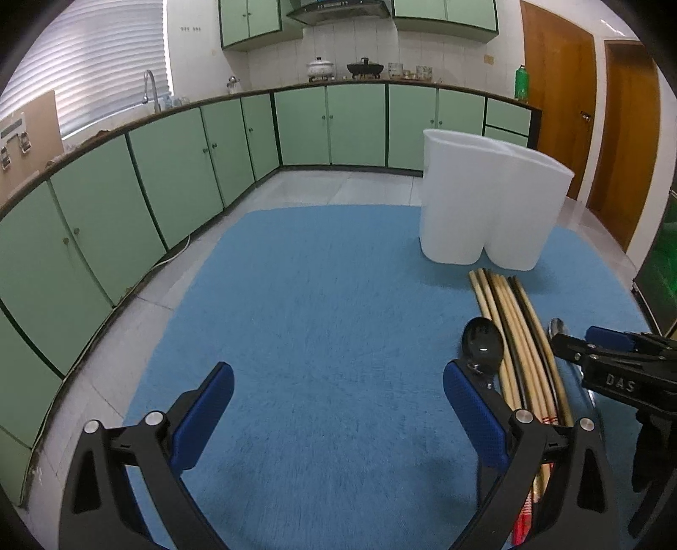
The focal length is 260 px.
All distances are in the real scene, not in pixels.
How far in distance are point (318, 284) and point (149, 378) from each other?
0.172 m

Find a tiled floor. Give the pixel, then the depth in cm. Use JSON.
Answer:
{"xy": [338, 186], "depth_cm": 175.0}

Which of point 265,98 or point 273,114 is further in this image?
point 273,114

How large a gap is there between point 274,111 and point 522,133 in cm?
198.2

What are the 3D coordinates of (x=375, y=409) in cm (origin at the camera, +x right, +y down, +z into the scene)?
(2.2, 7.5, 14.6)

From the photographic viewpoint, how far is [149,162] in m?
0.889

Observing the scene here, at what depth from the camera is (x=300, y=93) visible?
1.618 m

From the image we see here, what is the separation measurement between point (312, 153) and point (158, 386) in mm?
2190

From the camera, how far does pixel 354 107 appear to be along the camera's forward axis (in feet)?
5.302

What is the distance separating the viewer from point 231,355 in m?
0.178

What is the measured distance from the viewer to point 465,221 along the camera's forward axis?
210 mm

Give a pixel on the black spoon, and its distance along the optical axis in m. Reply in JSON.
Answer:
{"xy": [482, 344], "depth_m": 0.162}

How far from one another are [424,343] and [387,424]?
67 millimetres

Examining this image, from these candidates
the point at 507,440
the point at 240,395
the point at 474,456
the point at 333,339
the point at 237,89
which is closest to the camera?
the point at 507,440

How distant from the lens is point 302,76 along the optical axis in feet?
6.226

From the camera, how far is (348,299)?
0.216m

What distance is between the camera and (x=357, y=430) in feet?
0.448

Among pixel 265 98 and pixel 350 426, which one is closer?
pixel 350 426

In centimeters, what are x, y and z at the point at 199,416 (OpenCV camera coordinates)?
(-4.9, 4.5, 7.4)
